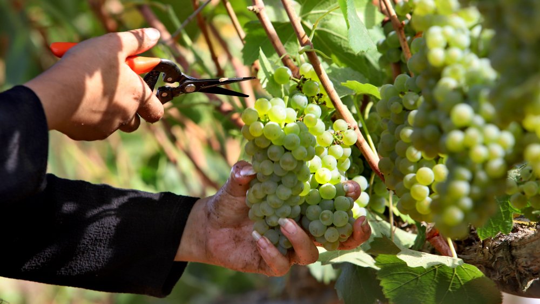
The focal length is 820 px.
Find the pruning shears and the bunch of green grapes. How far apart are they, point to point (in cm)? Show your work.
Pruning shears: pixel (168, 76), depth ≈ 73.1 cm
Bunch of green grapes: pixel (298, 164), depth ≈ 64.3 cm
Gap in the image plane ≈ 13.7 cm
Depth gap = 73.1 − 64.3 = 8.8 cm
Total distance = √(gap in the image plane² + depth gap²) = √(13.7² + 8.8²) = 16.3 cm
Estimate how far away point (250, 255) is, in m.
0.746
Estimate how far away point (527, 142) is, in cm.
50.5
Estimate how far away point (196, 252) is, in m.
0.804
